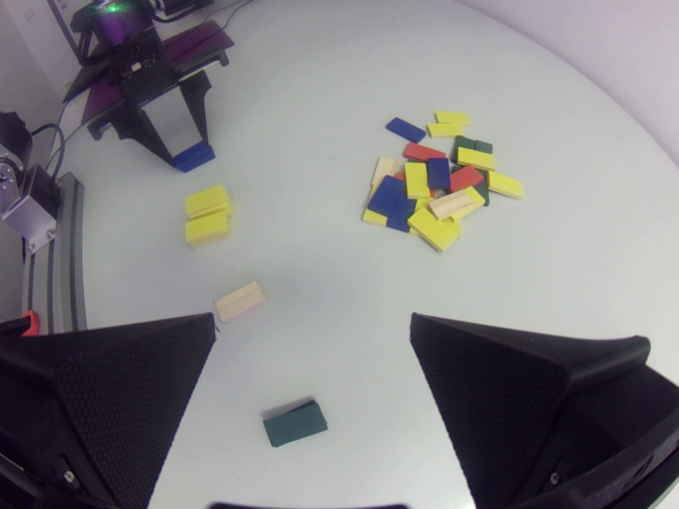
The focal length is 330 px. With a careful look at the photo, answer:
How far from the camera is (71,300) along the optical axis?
0.799 ft

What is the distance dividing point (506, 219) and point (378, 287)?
14.5 cm

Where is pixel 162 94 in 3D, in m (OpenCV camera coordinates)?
(-0.169, -0.154, 0.250)

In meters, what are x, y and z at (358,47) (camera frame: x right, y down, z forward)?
(0.038, -0.343, 0.458)

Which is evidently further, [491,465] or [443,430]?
[443,430]

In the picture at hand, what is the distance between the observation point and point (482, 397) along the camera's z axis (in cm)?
7.1

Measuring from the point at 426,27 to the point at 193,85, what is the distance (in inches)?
18.75

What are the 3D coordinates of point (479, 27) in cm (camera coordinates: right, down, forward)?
(30.1, -46.1, 50.2)

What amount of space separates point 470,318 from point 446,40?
0.493 meters

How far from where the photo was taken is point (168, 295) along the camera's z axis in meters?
0.268

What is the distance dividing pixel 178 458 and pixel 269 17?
2.602ft

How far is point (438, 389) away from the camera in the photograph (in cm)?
9.4

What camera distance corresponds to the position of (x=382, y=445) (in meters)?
0.203

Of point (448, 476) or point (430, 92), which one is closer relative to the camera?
point (448, 476)

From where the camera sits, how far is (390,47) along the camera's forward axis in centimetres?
45.3

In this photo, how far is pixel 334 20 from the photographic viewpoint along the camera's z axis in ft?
1.727

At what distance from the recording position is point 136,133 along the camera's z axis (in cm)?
26.5

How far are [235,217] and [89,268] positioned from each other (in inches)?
7.43

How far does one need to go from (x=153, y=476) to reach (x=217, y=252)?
0.243 meters

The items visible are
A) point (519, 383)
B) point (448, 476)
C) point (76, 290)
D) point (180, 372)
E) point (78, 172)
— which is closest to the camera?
point (519, 383)

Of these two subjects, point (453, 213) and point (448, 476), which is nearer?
point (448, 476)

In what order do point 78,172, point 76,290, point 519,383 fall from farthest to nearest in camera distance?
point 78,172, point 76,290, point 519,383

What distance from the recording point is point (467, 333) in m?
0.079
